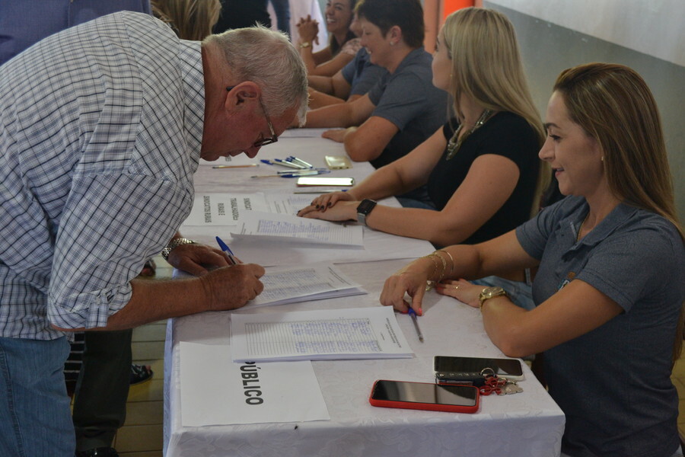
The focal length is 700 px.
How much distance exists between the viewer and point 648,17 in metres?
2.87

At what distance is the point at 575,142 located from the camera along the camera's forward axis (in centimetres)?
153

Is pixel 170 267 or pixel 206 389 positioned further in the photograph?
pixel 170 267

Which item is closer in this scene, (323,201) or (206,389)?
(206,389)

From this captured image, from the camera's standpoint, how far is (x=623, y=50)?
10.1ft

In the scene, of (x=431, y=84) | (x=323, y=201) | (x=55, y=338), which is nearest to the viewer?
(x=55, y=338)

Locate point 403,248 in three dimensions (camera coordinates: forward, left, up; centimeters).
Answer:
(191, -17, -6)

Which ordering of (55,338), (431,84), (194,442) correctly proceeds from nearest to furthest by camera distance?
(194,442)
(55,338)
(431,84)

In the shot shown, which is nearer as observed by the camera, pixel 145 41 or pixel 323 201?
pixel 145 41

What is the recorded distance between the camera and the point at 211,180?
2.48m

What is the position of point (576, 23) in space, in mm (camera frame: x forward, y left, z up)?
(3605, -1213, 1063)

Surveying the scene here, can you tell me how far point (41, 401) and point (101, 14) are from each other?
1.35 metres

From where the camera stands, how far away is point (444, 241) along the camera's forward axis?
202 cm

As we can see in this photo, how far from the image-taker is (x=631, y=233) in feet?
4.65

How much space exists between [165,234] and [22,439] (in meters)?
0.54

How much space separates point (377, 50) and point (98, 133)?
2413mm

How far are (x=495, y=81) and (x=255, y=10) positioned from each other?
3.27 m

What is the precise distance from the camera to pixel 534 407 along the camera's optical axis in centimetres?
117

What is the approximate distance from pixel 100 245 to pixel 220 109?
0.39 meters

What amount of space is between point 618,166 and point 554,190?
124cm

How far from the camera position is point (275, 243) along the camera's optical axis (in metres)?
1.90

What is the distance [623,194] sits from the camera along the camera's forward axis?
1.48m

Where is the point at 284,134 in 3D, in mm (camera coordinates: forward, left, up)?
(3236, 271, 437)
